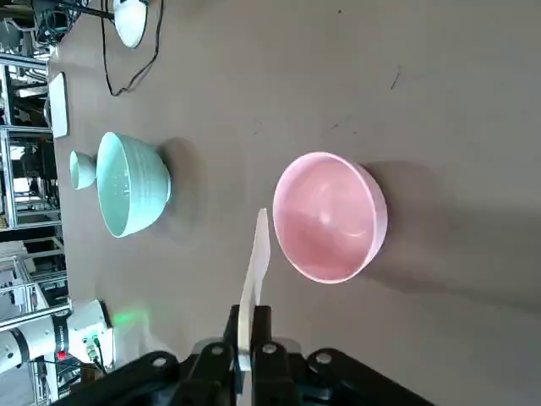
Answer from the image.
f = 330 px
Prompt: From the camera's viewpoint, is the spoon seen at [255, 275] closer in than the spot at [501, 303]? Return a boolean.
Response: True

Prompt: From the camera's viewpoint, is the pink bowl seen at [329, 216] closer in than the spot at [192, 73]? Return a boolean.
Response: True

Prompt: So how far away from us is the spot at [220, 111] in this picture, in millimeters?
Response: 497 mm

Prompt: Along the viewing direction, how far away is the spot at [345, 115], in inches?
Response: 13 in

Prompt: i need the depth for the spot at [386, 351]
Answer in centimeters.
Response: 32 cm

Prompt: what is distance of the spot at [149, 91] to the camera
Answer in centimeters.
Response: 69 cm

